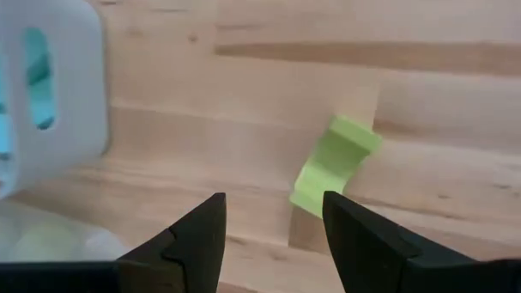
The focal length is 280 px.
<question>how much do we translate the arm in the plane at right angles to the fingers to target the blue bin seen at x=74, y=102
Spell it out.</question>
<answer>Left five inches and up one inch.</answer>
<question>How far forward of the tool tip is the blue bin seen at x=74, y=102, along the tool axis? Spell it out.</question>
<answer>Four inches.</answer>
